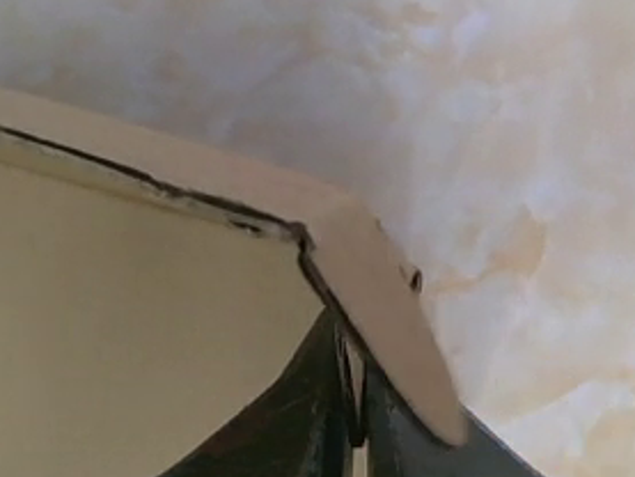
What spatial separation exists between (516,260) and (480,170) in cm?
2.8

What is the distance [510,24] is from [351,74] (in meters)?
0.049

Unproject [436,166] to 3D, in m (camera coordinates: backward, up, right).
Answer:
(-0.264, 0.021, 0.036)

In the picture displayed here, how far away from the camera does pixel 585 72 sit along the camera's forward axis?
255mm

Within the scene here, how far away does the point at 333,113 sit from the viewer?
0.269 meters

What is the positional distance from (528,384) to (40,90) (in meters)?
0.175

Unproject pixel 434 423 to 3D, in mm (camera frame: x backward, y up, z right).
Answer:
(-95, -19, 12)

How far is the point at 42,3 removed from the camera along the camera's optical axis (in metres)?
0.286

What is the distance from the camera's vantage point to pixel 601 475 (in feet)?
0.843

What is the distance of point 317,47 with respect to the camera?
0.885 feet

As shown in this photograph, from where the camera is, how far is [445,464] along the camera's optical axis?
8.4 cm

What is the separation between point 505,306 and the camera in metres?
0.261

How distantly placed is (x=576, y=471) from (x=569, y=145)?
9.5 cm

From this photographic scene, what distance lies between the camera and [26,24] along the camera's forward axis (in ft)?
0.942

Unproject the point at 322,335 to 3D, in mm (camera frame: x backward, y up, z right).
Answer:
(-127, -14, 1)

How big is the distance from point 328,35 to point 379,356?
0.564 ft

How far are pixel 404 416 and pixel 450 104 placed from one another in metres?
0.178

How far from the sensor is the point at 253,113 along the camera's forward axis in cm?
27.4
